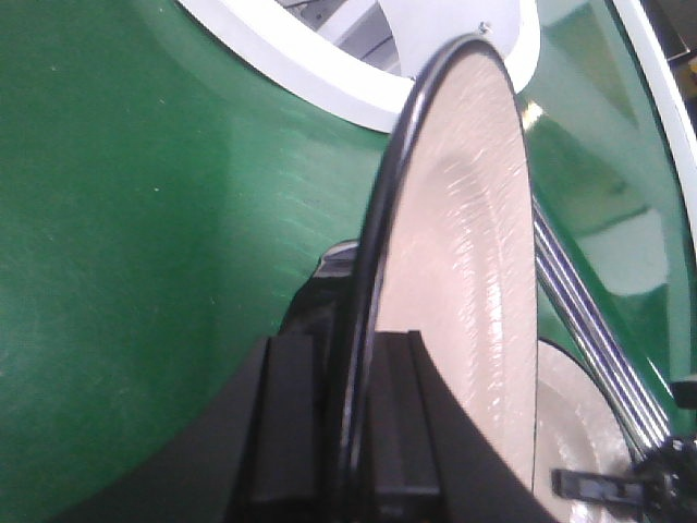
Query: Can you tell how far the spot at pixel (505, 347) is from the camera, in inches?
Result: about 9.6 inches
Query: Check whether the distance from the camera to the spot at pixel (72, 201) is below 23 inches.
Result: yes
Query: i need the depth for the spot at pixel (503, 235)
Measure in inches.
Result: about 9.1 inches
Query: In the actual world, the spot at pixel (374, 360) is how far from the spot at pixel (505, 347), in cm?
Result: about 16.2 centimeters
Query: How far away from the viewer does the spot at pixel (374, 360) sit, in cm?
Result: about 9.9 centimeters
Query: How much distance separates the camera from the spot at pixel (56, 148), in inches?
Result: about 11.7 inches
